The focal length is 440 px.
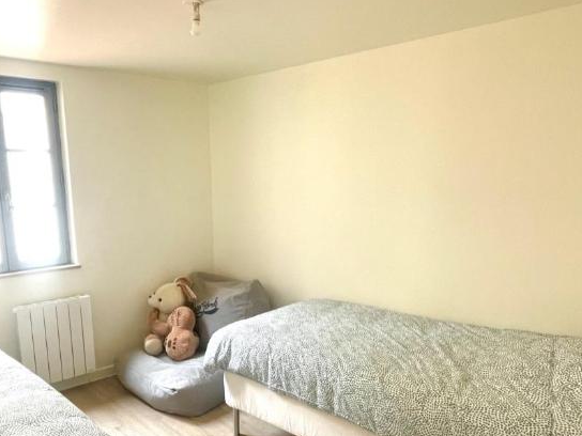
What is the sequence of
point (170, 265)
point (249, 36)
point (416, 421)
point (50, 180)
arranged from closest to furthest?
point (416, 421)
point (249, 36)
point (50, 180)
point (170, 265)

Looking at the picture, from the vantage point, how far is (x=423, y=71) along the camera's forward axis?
2780 millimetres

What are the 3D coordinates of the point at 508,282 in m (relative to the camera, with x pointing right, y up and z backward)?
(1.18, -0.37, -2.55)

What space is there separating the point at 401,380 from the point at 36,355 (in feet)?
8.04

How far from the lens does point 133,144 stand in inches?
137

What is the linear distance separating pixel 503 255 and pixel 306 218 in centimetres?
136

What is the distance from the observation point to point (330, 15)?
230 cm

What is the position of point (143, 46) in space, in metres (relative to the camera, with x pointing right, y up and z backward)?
(-0.89, 1.01, -2.67)

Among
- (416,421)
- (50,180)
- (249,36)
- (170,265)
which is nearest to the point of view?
(416,421)

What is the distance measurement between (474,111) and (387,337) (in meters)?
1.33

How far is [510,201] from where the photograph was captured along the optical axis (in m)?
2.52

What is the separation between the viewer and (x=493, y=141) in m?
2.56

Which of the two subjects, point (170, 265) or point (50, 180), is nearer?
point (50, 180)

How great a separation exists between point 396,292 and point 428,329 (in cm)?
45

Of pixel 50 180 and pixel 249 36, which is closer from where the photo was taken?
pixel 249 36

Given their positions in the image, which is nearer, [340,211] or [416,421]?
[416,421]

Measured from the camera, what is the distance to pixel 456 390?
6.04 feet

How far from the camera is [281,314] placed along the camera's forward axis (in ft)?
9.33

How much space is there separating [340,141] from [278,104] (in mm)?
644

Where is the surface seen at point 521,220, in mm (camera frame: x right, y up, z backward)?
(1205, -30, -2490)

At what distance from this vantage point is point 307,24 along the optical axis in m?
2.41

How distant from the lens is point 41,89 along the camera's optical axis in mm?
3049

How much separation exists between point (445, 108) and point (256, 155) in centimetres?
152
